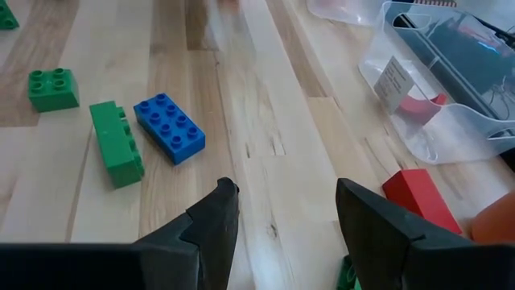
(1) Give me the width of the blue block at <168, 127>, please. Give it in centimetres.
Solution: 3.4
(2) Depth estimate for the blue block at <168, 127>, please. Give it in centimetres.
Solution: 22.5
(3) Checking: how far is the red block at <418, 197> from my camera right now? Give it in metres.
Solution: 0.219
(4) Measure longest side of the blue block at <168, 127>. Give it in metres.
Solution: 0.065
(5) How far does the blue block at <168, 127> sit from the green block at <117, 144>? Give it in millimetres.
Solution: 44
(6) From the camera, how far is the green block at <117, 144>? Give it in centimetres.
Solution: 19.5
